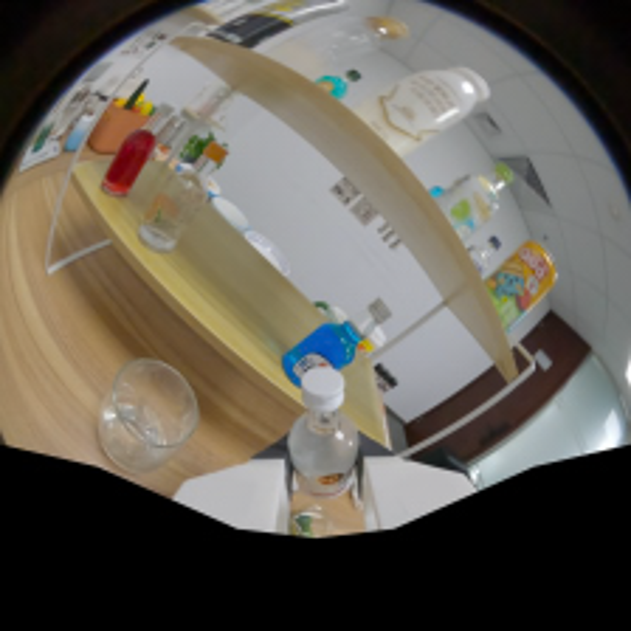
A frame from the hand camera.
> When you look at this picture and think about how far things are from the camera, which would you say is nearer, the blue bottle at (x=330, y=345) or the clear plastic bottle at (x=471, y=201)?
clear plastic bottle
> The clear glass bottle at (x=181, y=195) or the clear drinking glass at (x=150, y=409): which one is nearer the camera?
clear glass bottle
